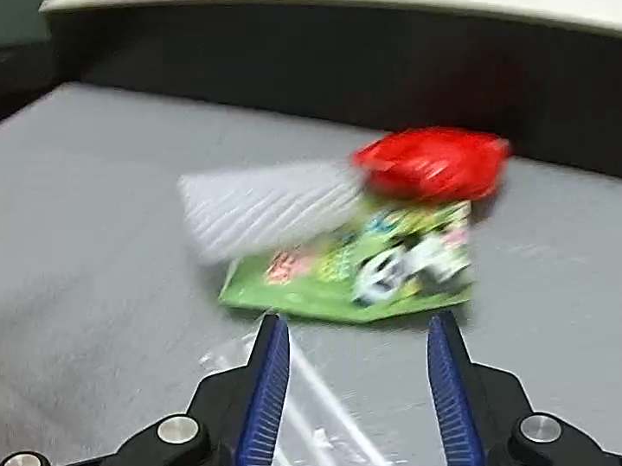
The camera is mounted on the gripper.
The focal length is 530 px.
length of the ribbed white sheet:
3.5 inches
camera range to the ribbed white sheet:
10.1 inches
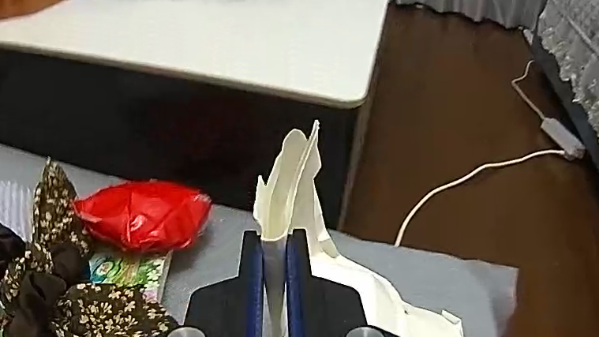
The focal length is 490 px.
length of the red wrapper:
3.3 inches
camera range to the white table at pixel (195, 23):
15.3 inches
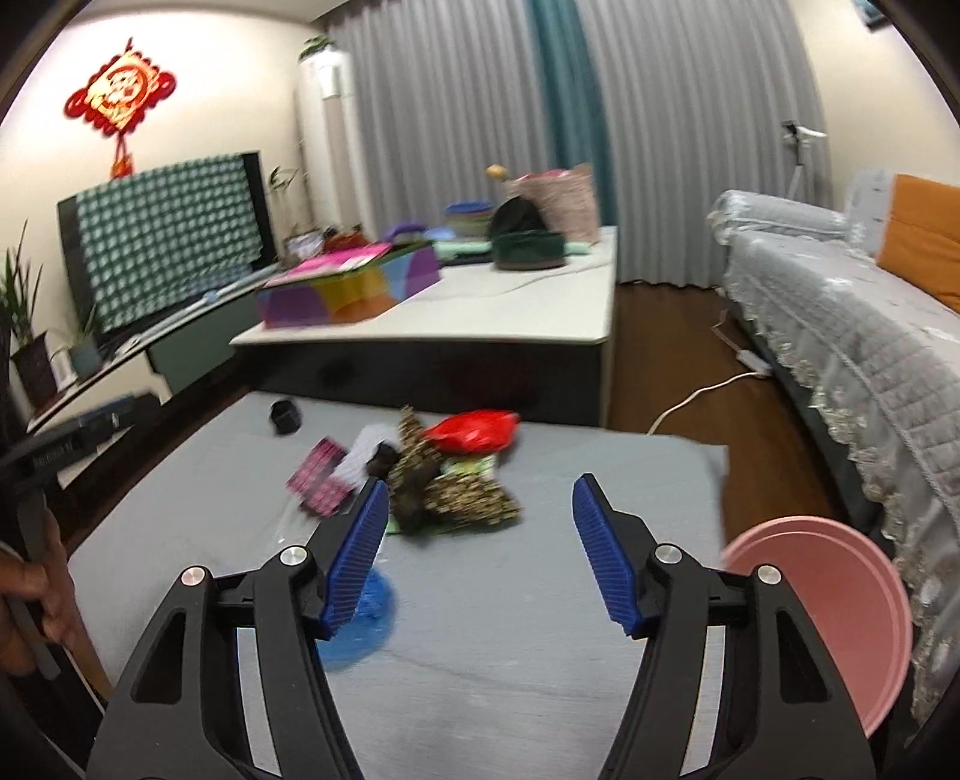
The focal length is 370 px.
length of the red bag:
3.6 inches
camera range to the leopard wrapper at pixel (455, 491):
11.2 inches
